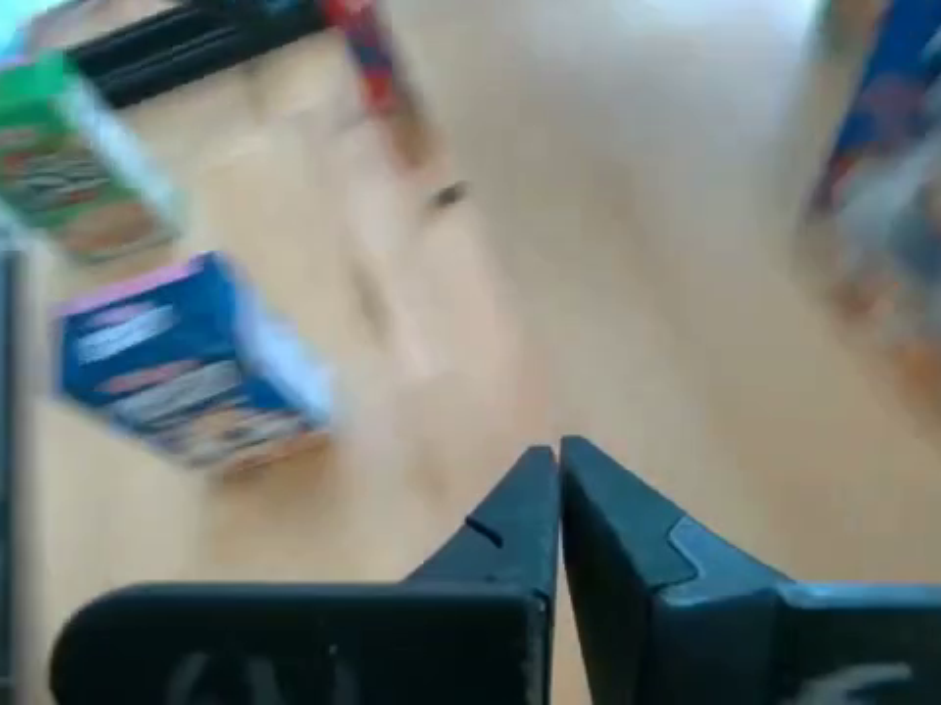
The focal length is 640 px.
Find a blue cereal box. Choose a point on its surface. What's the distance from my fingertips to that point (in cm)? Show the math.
Where the fingertips would meet: pixel (560, 462), depth ≈ 10.9 cm
Blue cereal box: pixel (183, 363), depth ≈ 25.1 cm
Forward = object depth - fingertip depth = 25.1 - 10.9 = 14.2 cm
Right of the fingertips ≈ -13.5 cm
Down from the fingertips ≈ -1.5 cm
Distance = √(forward² + right² + down²) = √(14.2² + (-13.5)² + (-1.5)²) = 19.7 cm
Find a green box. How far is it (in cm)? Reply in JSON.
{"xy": [22, 136], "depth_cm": 34.4}
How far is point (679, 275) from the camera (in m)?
0.361
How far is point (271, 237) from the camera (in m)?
0.423
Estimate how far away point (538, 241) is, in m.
0.387
